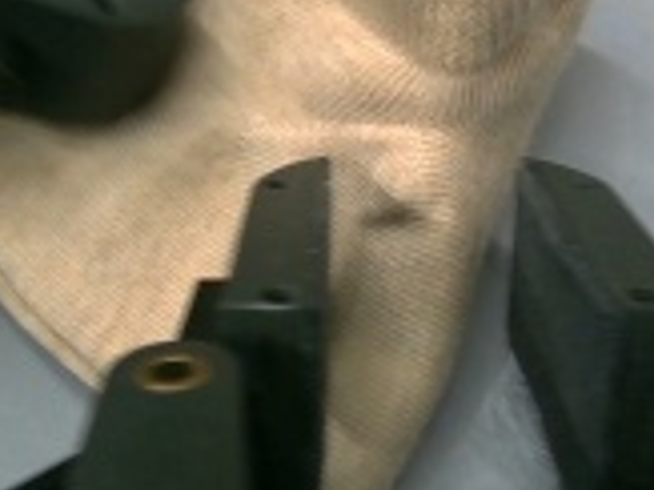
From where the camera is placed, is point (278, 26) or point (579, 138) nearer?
point (278, 26)

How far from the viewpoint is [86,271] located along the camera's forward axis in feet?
0.35

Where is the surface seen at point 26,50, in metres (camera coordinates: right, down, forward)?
(-0.031, -0.020, 0.089)

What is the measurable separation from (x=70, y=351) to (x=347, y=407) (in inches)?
1.58

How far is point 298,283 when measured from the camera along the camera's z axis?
0.235ft

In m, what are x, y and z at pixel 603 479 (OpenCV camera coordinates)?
(0.023, 0.019, 0.074)

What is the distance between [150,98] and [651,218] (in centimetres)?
6.8

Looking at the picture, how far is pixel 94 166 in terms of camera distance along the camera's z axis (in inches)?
4.21

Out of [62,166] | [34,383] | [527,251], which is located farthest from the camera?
[34,383]

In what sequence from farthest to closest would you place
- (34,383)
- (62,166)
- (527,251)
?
(34,383)
(62,166)
(527,251)

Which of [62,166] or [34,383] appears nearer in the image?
[62,166]

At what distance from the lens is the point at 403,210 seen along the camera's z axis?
0.301 ft

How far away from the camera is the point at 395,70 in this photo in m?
0.09

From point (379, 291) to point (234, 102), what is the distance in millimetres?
27

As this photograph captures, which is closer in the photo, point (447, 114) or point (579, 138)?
point (447, 114)

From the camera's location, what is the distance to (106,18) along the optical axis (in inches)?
3.35

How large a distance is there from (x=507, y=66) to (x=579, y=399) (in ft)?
0.12

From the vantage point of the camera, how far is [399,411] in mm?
92

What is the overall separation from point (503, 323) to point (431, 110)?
3.5 cm

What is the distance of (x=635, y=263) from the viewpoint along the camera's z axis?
2.90 inches

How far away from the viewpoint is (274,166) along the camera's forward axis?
9.8cm

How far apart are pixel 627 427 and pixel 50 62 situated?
0.215 ft

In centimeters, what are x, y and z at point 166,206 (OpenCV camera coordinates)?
(-1.9, -0.5, 10.3)
